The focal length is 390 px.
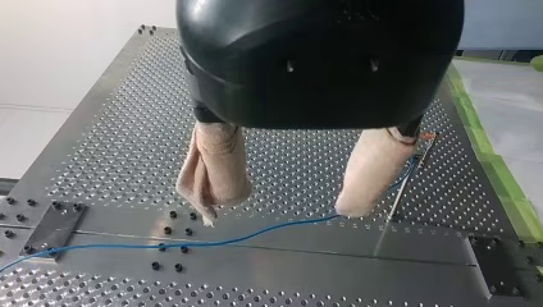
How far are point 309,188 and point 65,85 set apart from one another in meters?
1.546

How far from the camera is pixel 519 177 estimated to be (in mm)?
710

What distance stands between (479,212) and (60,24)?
164.6 cm

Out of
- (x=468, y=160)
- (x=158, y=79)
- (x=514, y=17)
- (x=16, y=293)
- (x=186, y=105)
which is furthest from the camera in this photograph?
(x=514, y=17)

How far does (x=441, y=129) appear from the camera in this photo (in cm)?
80.6

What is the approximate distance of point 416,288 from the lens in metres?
0.522

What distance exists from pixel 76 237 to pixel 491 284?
1.880ft

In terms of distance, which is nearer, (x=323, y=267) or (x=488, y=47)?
(x=323, y=267)

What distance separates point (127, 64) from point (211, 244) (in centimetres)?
57.1

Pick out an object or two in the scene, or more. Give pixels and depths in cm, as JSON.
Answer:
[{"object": "thin post", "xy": [400, 195], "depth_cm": 58.0}]

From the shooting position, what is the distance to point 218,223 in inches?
22.90

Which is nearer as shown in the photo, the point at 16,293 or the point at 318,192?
the point at 16,293

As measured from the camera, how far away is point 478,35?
3.643 feet

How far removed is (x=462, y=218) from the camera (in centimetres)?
62.3

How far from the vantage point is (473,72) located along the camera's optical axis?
1.014 meters

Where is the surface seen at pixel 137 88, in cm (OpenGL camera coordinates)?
(-29.8, 16.5, -84.1)

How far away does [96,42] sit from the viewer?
1615 millimetres

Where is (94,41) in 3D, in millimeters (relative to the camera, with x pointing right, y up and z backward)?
(-750, 512, -1612)
